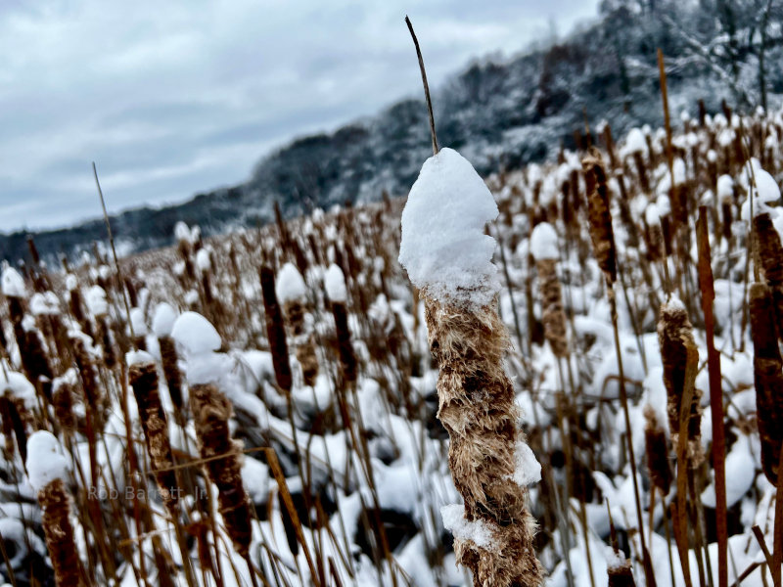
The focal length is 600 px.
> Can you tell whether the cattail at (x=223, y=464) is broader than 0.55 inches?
yes
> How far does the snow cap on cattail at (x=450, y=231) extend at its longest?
2.7 inches
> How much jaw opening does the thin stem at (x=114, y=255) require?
0.1 inches
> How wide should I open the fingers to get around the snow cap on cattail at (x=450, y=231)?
1.7 inches
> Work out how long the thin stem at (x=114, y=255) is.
5.5 inches
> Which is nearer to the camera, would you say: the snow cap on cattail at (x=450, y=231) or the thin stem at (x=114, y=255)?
the snow cap on cattail
